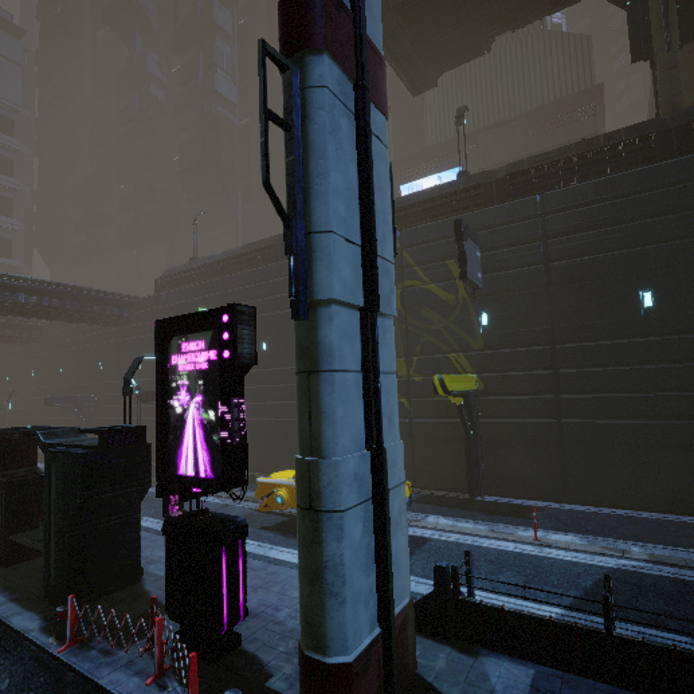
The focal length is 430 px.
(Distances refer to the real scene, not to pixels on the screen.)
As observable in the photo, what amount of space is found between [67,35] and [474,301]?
3414 inches

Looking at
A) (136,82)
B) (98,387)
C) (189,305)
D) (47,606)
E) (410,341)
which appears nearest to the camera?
(47,606)

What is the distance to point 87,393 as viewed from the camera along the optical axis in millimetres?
34669

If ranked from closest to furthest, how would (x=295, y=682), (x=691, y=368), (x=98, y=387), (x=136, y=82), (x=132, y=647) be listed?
(x=295, y=682) < (x=132, y=647) < (x=691, y=368) < (x=98, y=387) < (x=136, y=82)

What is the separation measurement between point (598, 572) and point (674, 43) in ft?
66.6

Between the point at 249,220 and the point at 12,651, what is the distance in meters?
43.9

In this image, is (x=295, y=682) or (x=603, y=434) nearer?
(x=295, y=682)

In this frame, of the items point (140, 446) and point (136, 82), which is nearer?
point (140, 446)

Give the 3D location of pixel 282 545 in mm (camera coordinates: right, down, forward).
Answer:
(-1941, 5908, 12477)

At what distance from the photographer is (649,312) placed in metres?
15.6

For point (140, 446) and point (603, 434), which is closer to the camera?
point (140, 446)

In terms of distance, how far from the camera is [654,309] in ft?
50.9

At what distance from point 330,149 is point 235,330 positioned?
3.23 metres

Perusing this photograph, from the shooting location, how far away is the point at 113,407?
106ft

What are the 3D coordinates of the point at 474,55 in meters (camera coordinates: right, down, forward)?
(7.14, -16.49, 25.34)

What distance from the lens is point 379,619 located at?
587 centimetres

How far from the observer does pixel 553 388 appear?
660 inches

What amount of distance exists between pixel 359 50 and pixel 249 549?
12179 mm

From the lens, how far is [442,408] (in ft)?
61.9

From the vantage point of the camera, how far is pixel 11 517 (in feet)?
37.4

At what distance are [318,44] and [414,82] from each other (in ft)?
78.1

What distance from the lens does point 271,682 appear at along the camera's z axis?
6.51 metres

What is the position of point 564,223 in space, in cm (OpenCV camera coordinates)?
(821, -466, 1697)
